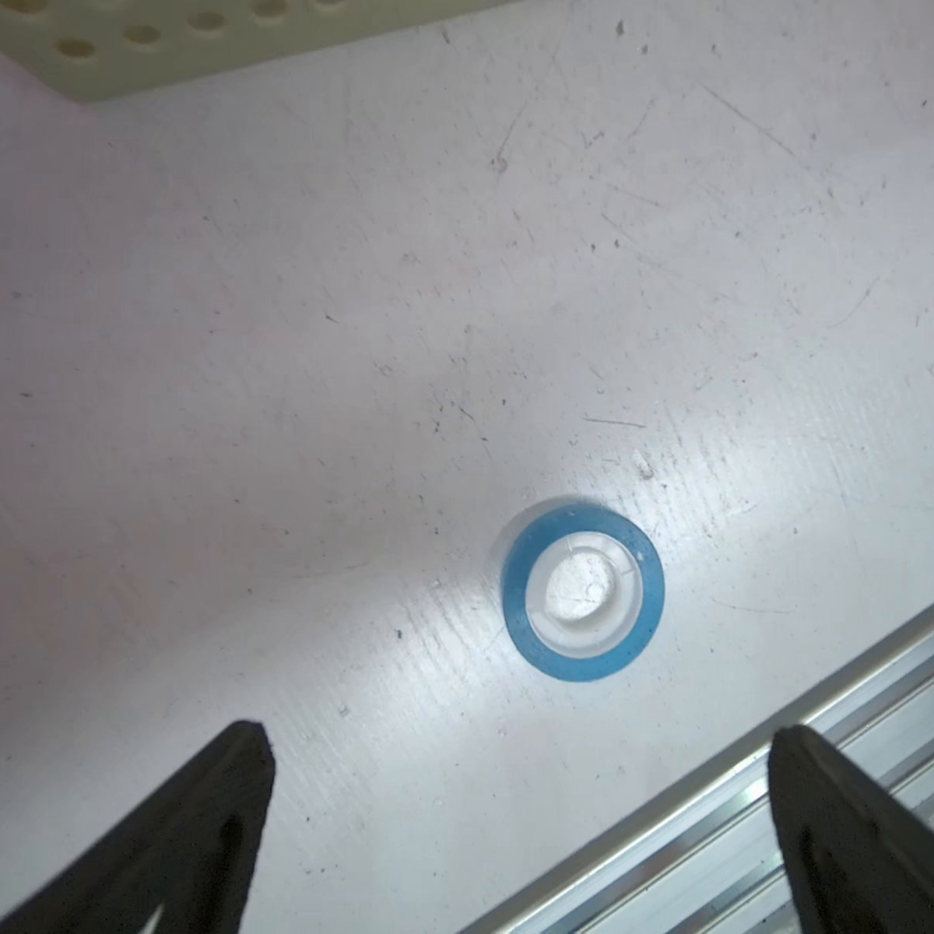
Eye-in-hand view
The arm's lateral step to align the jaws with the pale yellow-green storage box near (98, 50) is 9.9 cm left.
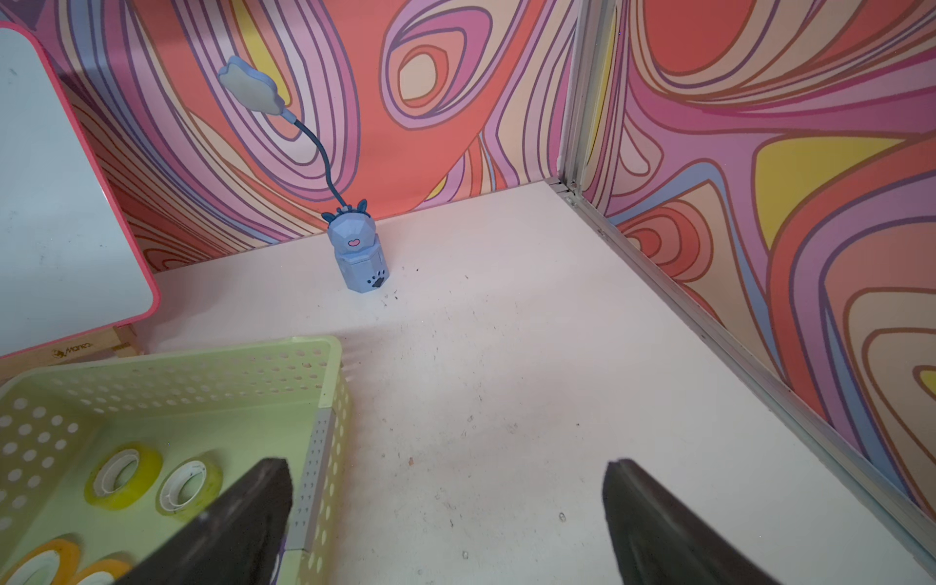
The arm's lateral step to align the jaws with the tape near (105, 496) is 30.4 cm left.
